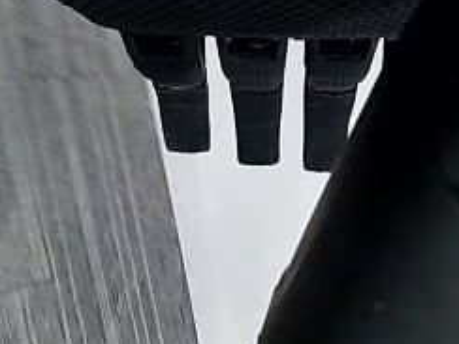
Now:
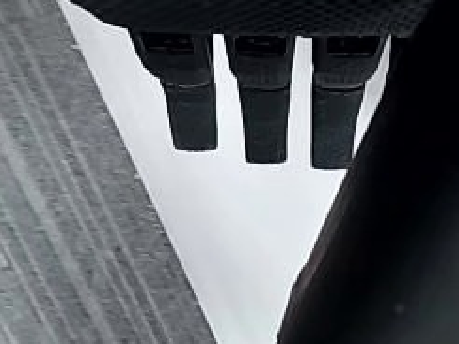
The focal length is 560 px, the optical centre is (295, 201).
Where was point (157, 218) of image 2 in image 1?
[181, 263]
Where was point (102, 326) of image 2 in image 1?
out of view
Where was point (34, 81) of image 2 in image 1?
[111, 126]
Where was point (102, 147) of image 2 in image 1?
[151, 192]
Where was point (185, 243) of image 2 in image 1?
[208, 288]
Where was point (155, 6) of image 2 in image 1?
on the gripper
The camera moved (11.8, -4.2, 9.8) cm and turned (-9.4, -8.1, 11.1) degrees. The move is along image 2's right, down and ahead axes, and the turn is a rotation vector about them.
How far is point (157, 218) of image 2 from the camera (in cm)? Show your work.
Match in image 1: (181, 263)
Lens distortion: small
With the camera's turn undone = (181, 263) rotated by (9.4, 8.1, -11.1) degrees = (267, 184)
Parallax in x = 267 - 157 = 110 px
Pixels from centre = 267 - 295 = -28 px
Depth = (focal length × move right - pixels from centre × move ahead) / parallax = (560 × 11.8 - (-28) × 9.8) / 110 = (6608 - (-274.4)) / 110 = 6882.4 / 110 = 62.6 cm
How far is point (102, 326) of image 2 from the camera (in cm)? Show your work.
Match in image 1: out of view, so can't triangulate
Depth by eye ≈ 60.1 cm
